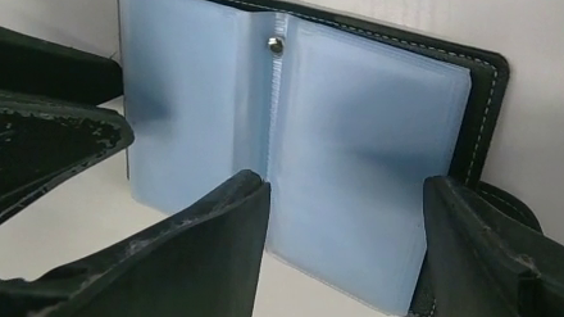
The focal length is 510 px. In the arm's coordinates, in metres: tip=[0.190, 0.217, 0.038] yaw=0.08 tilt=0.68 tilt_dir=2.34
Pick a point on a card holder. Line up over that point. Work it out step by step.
Card holder: pixel (346, 112)
Spot straight below the gripper: (378, 154)
Error right in the picture ≈ -0.013 m
Error up in the picture ≈ 0.012 m
Picture right, in the arm's axes = (cos(yaw), sin(yaw)) = (cos(0.08), sin(0.08)) = (0.997, 0.080)
Picture up, in the arm's axes = (-sin(yaw), cos(yaw)) = (-0.080, 0.997)
Move = error right × picture right + error up × picture up = -0.013 × (0.997, 0.080) + 0.012 × (-0.080, 0.997) = (-0.014, 0.011) m
Target = tip + move = (0.190, 0.217) + (-0.014, 0.011) = (0.176, 0.228) m
Length of the move = √((-0.014)² + 0.011²) = 0.018 m
Lined up already (within 0.02 m)? 0.018 < 0.02, so yes
